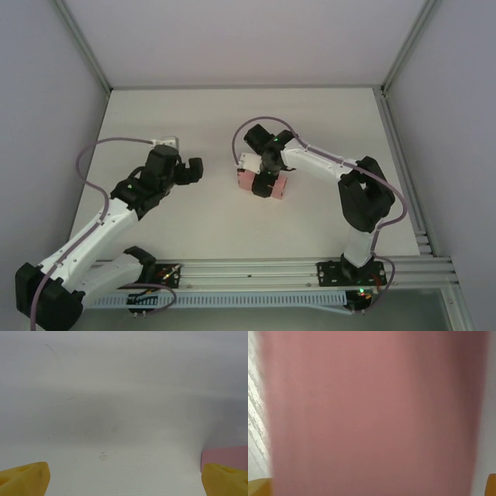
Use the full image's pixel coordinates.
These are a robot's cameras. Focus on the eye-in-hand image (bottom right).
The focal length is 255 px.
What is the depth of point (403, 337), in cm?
14.0
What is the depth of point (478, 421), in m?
0.158
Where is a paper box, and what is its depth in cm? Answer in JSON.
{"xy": [376, 364], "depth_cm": 14.3}
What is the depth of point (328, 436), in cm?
15.2
